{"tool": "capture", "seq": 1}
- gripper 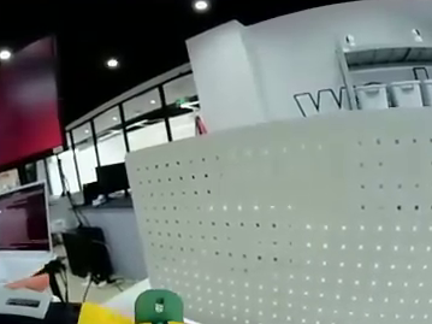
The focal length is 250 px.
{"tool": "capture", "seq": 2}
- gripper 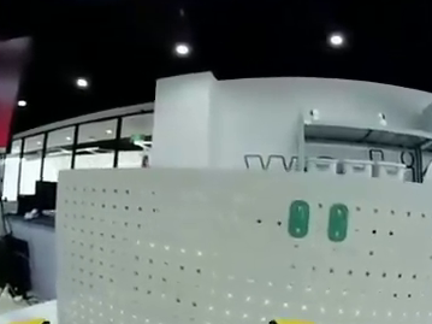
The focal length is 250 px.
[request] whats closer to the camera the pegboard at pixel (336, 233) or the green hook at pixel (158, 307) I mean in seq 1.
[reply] That's the green hook.
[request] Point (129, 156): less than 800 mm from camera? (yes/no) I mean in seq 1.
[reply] yes
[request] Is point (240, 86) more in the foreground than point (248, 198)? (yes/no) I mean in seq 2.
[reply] no
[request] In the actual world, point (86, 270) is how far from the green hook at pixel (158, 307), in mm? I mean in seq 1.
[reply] The distance is about 2719 mm.
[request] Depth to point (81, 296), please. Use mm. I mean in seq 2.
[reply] About 384 mm.
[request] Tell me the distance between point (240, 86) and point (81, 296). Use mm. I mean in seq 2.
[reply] 2945 mm
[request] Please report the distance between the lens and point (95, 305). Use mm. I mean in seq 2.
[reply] 371 mm or so.
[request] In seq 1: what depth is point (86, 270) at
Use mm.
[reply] 2241 mm from the camera.
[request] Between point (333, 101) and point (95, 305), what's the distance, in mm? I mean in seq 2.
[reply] That's roughly 2972 mm.
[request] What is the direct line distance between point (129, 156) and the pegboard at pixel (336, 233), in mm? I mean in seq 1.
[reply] About 395 mm.
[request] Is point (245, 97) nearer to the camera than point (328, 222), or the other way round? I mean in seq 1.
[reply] It looks like point (328, 222) is nearer.
